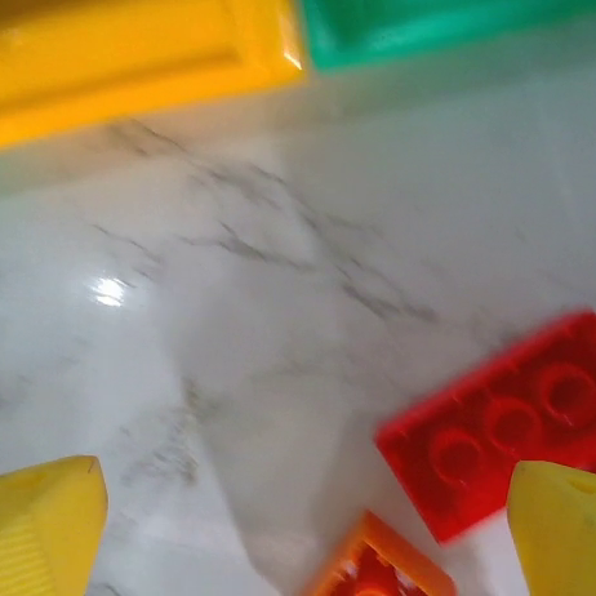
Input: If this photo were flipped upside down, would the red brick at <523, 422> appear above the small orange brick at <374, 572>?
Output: no
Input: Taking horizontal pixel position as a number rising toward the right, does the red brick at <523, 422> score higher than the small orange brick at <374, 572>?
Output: yes
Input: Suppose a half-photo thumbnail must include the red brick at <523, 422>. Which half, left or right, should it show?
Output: right
